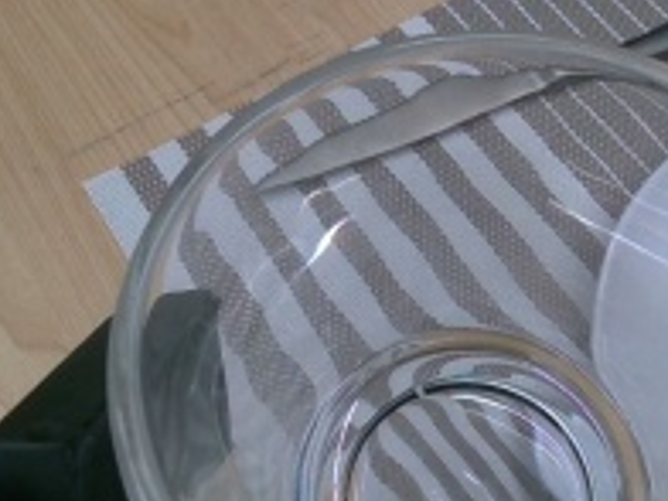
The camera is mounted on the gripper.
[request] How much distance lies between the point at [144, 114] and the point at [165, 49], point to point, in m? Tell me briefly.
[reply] The estimated distance from the point at [165, 49] to the point at [144, 114] is 0.032 m.
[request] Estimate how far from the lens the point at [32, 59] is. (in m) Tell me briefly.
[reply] The point at [32, 59] has a depth from the camera of 0.306 m.
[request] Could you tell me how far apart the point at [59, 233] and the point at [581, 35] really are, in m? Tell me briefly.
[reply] distance from the point at [59, 233] to the point at [581, 35] is roughly 0.218 m
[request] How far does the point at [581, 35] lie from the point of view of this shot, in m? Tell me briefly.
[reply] Along the camera's viewing axis, the point at [581, 35] is 0.303 m out.
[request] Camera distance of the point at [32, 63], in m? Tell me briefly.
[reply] From where the picture was taken, the point at [32, 63] is about 0.305 m away.
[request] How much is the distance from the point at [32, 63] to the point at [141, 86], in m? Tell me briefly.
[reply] From the point at [32, 63] to the point at [141, 86] it is 0.045 m.
